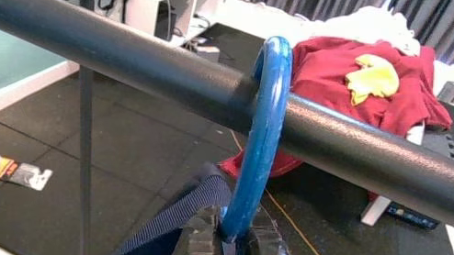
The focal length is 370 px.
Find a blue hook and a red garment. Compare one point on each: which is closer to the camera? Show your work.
Blue hook: pixel (271, 70), depth ≈ 8.1 cm
Red garment: pixel (323, 60), depth ≈ 135.4 cm
Compare the depths: 8.1 < 135.4
Closer to the camera: blue hook
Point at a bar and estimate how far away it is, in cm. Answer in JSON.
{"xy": [435, 184], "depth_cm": 10.9}
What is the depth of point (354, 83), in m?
1.227
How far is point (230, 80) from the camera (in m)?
0.114
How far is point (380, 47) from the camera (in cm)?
142.7
